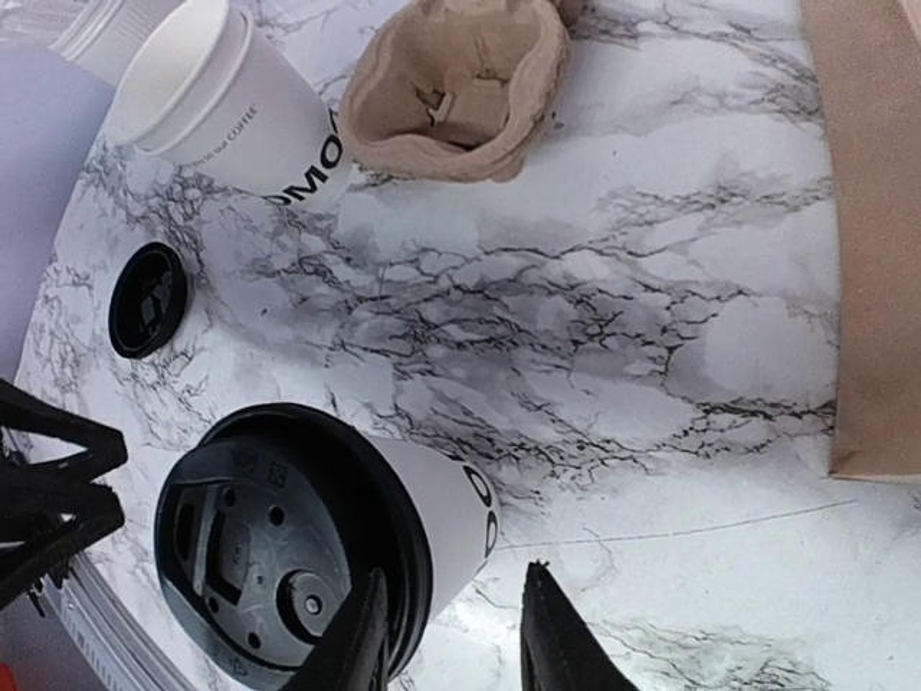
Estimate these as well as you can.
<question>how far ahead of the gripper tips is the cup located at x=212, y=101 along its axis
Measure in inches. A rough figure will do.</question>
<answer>~6 inches.</answer>
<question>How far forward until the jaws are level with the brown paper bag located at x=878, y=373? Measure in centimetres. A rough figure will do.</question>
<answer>~5 centimetres.</answer>
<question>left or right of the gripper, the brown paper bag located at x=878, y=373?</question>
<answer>Right.</answer>
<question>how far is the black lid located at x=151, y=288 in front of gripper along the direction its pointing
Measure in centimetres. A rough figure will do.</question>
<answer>~27 centimetres.</answer>
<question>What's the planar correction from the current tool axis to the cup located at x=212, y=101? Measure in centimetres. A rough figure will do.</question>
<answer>Left by 10 centimetres, up by 10 centimetres.</answer>
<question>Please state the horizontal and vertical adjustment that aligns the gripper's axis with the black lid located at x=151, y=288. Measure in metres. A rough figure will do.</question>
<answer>Left by 0.24 metres, down by 0.03 metres.</answer>
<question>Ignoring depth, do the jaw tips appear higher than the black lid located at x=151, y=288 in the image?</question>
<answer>No.</answer>
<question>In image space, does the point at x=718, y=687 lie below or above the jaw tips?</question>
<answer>Below.</answer>
